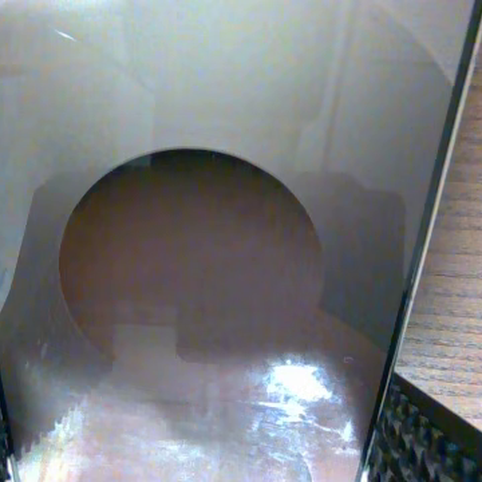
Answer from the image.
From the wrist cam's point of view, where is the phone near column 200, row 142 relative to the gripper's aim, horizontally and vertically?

right by 0.0 inches and up by 2.2 inches

